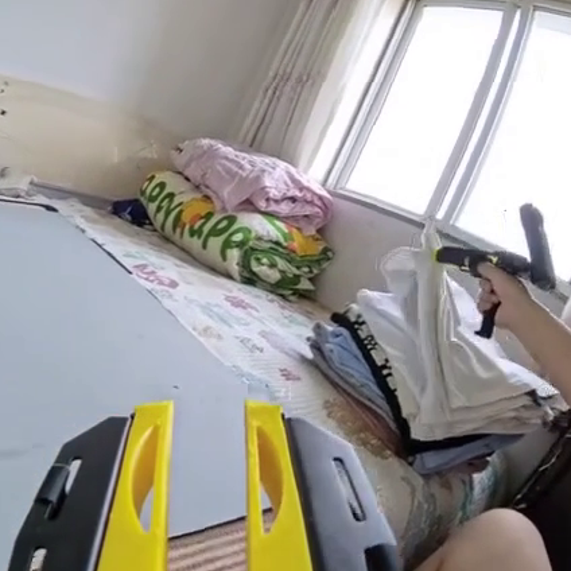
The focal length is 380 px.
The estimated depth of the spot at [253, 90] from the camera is 4.0 meters.
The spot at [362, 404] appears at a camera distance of 1.2 meters.
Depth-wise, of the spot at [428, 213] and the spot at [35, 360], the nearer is the spot at [35, 360].
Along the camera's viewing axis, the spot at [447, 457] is 1.0 meters out.
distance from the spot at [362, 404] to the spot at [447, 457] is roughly 0.3 meters
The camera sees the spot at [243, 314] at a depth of 1.7 meters.
